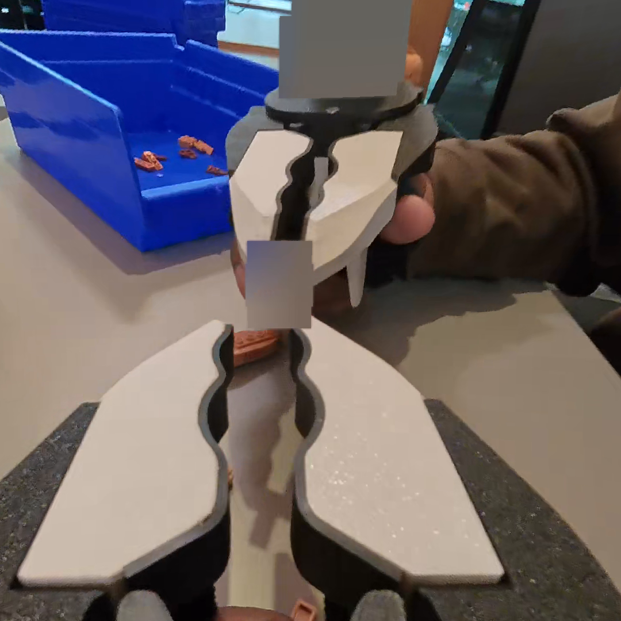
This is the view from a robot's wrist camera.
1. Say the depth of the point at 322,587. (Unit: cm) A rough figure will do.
7 cm
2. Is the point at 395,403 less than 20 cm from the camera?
yes
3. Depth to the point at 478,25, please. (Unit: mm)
1663 mm
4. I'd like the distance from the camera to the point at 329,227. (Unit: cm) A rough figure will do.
16 cm
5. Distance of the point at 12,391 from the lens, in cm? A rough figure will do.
22 cm
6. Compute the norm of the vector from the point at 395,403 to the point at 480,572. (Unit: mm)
37 mm
